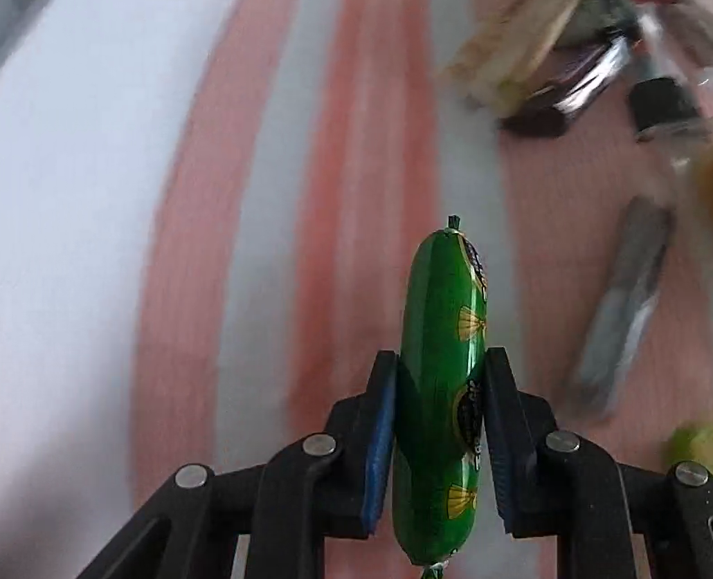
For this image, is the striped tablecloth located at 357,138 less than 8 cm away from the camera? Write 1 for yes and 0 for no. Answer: 0
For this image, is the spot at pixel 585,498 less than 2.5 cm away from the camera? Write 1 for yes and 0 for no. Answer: 0
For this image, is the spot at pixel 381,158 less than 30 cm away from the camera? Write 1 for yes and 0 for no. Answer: 1
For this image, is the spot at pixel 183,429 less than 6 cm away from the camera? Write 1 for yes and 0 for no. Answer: 0
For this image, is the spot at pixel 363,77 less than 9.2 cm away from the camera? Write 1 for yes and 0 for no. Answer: 0
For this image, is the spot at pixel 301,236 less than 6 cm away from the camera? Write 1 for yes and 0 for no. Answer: 0
